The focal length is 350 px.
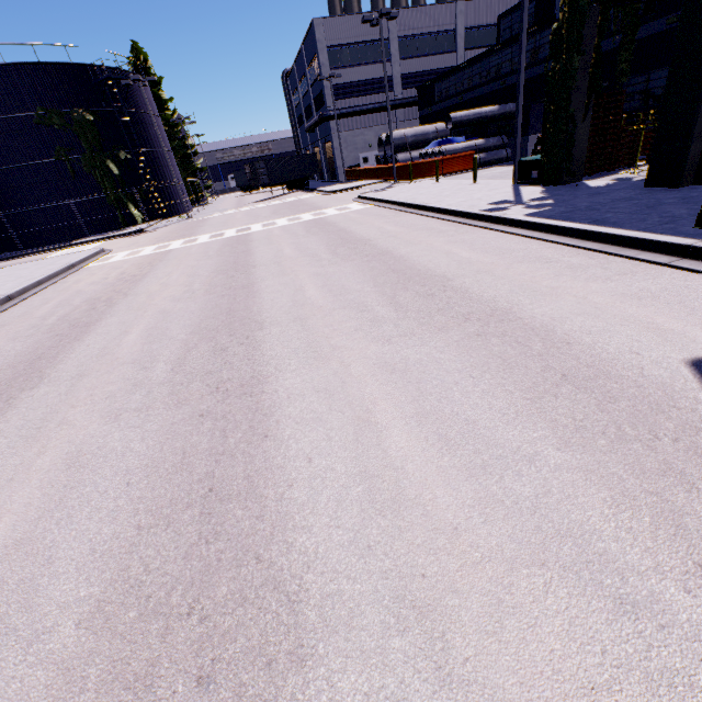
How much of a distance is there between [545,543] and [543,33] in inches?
1241

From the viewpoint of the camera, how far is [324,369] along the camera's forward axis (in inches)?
186

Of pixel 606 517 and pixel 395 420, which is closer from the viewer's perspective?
pixel 606 517

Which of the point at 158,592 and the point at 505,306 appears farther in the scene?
the point at 505,306

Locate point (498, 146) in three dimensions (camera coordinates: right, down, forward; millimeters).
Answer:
(11519, -15973, 27406)

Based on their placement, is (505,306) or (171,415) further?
(505,306)

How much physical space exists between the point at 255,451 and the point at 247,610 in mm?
1476

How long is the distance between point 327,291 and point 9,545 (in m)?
5.96

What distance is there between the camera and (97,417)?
4609 mm

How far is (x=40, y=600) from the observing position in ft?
8.33

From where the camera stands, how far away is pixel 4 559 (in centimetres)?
289

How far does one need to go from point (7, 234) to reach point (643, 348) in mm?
43252

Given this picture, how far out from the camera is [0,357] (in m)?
7.34

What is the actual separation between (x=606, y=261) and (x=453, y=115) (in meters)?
24.2

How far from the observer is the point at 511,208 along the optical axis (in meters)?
10.7

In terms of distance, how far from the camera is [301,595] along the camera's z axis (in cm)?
228

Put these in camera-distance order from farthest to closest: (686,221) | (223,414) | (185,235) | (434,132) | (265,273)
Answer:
1. (434,132)
2. (185,235)
3. (265,273)
4. (686,221)
5. (223,414)

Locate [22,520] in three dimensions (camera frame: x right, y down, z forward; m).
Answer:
(-3.04, 1.57, 3.24)

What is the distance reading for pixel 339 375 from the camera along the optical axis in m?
4.52

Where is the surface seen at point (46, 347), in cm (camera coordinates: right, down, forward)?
(-642, -8, 741)

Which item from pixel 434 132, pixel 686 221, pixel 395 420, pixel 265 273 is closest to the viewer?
pixel 395 420

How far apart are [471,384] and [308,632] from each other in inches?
108

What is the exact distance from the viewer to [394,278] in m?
7.61
